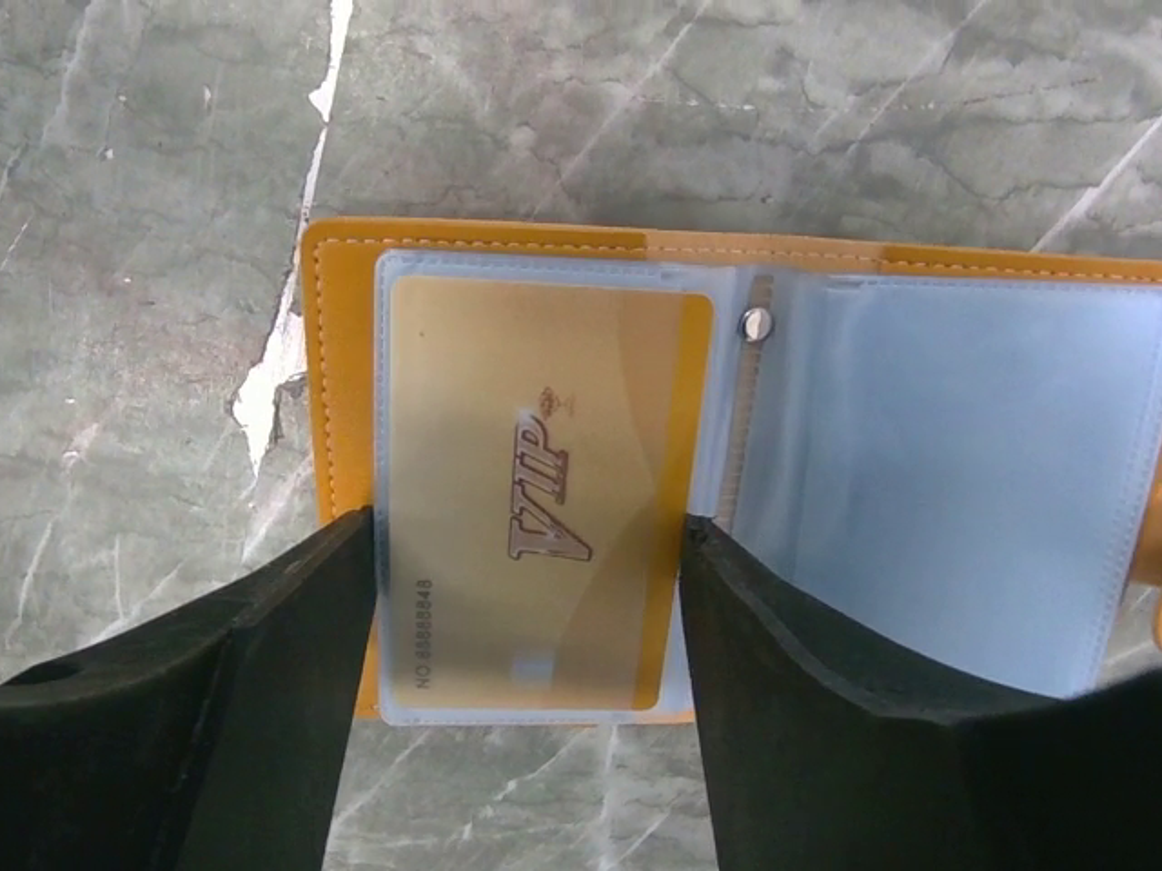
**Camera distance of the orange-tan VIP card seen at (538,367)?**
That's 13.3 centimetres.

**Measure the straight-line distance from the orange-tan VIP card seen at (538,367) to the card holder seen at (928,590).**
I get 8.8 centimetres.

**Let's figure out how wide the orange-tan VIP card seen at (538,367) is.**
Around 5.5 centimetres, I'd say.

